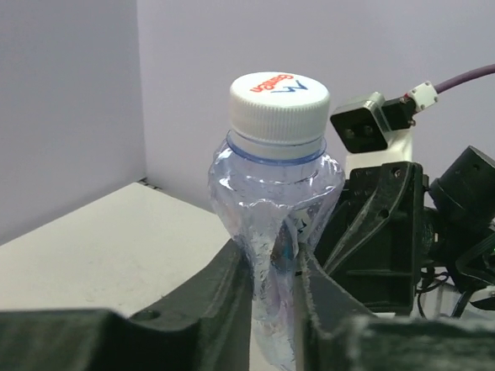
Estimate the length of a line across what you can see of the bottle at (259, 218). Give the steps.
Actual size ~ 4.0 cm
Edge pixels: (212, 207), (321, 234)
Size in the image = sqrt((321 - 212)**2 + (234 - 207)**2) = 112 px
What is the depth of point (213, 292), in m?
0.09
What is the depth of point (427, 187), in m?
0.27
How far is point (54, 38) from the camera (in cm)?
65.2
